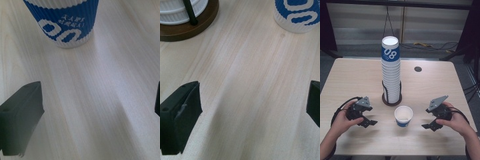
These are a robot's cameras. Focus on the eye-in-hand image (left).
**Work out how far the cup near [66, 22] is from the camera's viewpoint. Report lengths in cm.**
12.1

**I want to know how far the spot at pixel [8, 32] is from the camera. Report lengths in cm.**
18.0

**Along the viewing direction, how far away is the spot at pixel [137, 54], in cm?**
16.2

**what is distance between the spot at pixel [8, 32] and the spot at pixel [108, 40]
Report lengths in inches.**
4.8

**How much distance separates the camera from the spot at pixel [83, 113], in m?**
0.146

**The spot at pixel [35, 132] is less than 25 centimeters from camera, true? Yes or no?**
Yes

